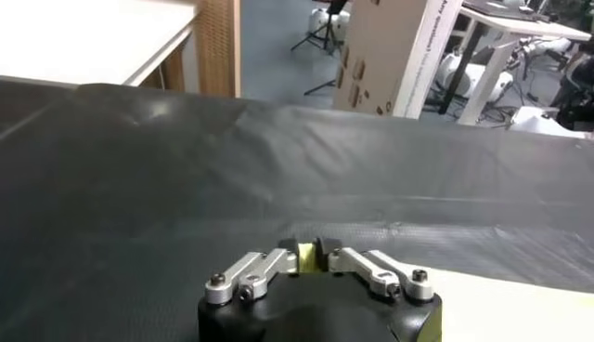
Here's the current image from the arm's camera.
I'd like the distance from the camera to pixel (46, 142). Answer in m. Roughly is fine.
-> 0.3 m
Which is further off, pixel (248, 243) or pixel (362, 32)?
(A) pixel (362, 32) (B) pixel (248, 243)
-> A
When you look at this picture and think about how far things are from the camera, which would you say is nearer, pixel (30, 208) or pixel (255, 66)?
(A) pixel (30, 208) (B) pixel (255, 66)
-> A
Under 3.5 m from the camera, pixel (297, 86)?
(A) No (B) Yes
-> B
What is the distance between the camera and pixel (541, 63)?
(A) 3.7 m (B) 1.9 m
-> A
